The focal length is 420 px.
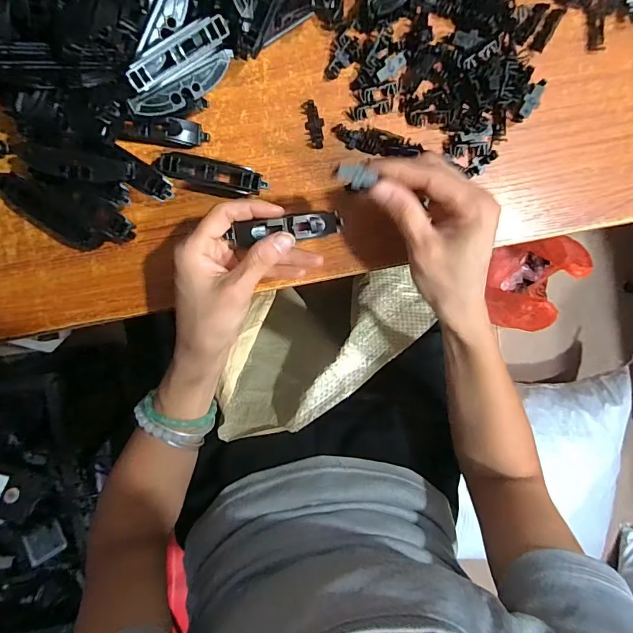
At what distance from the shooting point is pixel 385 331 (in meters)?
0.43

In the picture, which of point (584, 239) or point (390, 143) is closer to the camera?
point (390, 143)

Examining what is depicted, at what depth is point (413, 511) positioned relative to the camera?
1.264ft

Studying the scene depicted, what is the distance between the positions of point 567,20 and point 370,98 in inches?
6.70

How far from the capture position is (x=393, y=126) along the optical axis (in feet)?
1.10

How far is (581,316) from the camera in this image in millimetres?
994

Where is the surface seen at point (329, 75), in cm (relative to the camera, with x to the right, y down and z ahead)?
(1.0, -18.7, 32.7)

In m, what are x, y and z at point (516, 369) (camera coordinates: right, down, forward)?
(0.484, 0.128, 1.017)

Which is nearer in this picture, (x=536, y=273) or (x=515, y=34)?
(x=515, y=34)

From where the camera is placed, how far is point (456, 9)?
0.32 m

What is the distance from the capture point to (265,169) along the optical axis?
332 millimetres

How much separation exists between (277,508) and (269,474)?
0.04 meters

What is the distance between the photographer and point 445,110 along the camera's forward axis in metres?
0.33

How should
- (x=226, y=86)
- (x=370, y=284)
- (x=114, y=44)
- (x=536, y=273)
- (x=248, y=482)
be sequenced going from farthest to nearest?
1. (x=536, y=273)
2. (x=370, y=284)
3. (x=248, y=482)
4. (x=226, y=86)
5. (x=114, y=44)

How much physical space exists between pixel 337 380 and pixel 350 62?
272 mm

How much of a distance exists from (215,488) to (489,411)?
26.8 cm

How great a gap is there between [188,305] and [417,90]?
0.790ft

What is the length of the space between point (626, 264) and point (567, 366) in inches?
11.71

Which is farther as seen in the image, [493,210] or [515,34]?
[515,34]

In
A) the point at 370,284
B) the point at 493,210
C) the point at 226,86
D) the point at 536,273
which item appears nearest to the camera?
the point at 493,210

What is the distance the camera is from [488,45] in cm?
31.8

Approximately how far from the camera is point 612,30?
33.6 centimetres

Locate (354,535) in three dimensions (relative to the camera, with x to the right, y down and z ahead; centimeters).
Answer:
(3.1, 17.6, 33.7)
